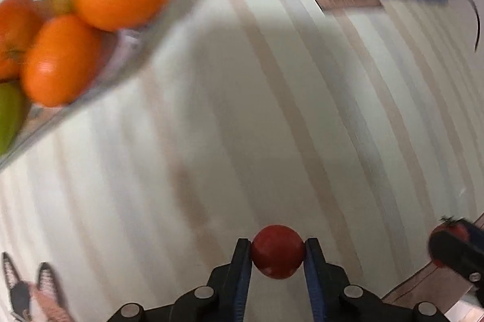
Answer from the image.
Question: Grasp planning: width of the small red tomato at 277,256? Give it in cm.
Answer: about 2.5 centimeters

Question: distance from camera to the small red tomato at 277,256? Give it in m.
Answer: about 0.107 meters

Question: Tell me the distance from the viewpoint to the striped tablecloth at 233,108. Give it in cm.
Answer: about 15.1 centimeters

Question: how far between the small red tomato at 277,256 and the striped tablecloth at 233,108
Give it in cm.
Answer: about 9.6 centimeters

